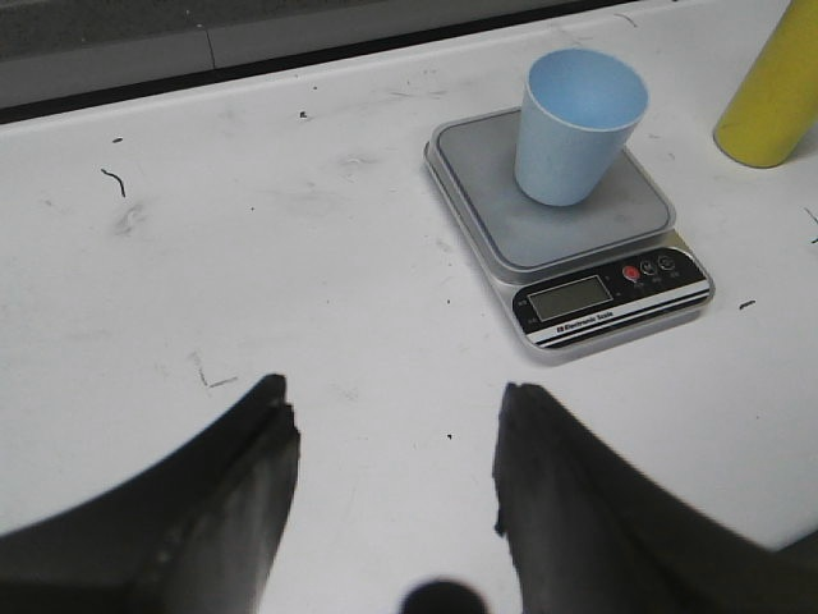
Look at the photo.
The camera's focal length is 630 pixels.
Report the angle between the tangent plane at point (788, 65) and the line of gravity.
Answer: ~2 degrees
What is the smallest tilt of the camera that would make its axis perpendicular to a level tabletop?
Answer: ~32 degrees
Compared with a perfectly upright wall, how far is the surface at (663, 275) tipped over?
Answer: ~87 degrees
